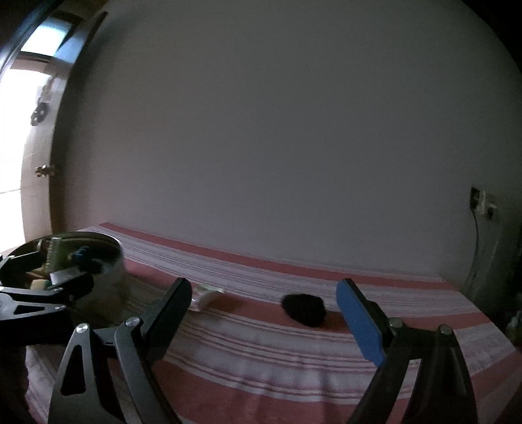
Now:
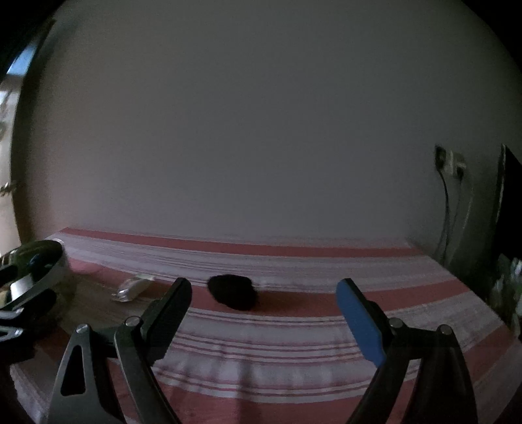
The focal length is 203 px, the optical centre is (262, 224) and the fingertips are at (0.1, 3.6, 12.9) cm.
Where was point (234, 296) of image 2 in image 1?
[306, 314]
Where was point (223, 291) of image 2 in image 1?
[296, 309]
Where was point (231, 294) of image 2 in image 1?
[304, 312]
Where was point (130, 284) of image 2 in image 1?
[200, 295]
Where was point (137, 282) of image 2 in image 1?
[206, 293]
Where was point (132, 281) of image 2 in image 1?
[201, 292]
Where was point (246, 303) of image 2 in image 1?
[315, 320]
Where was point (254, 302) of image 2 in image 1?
[321, 320]
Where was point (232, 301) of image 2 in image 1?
[304, 318]
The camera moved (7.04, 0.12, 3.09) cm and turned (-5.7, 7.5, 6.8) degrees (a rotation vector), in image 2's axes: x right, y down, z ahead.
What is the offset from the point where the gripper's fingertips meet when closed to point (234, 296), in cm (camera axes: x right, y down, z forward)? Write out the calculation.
Match in image 1: (306, 314)
Lens distortion: too large to triangulate
Depth ≈ 22.3 cm
Right of the camera ≈ -3.3 cm
Down from the camera ≈ 8.3 cm
Offset = (right, down, depth) - fingertips = (-3.3, 8.3, 22.3) - (0.1, 3.6, 12.9) = (-3.4, 4.7, 9.4) cm
Would closing now pinch that exact spot? no
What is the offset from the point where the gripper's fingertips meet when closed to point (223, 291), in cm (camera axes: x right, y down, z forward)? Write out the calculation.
Match in image 1: (296, 309)
Lens distortion: too large to triangulate
Depth ≈ 22.7 cm
Right of the camera ≈ -4.6 cm
Down from the camera ≈ 7.9 cm
Offset = (right, down, depth) - fingertips = (-4.6, 7.9, 22.7) - (0.1, 3.6, 12.9) = (-4.7, 4.3, 9.8) cm
Would closing now pinch that exact spot? no
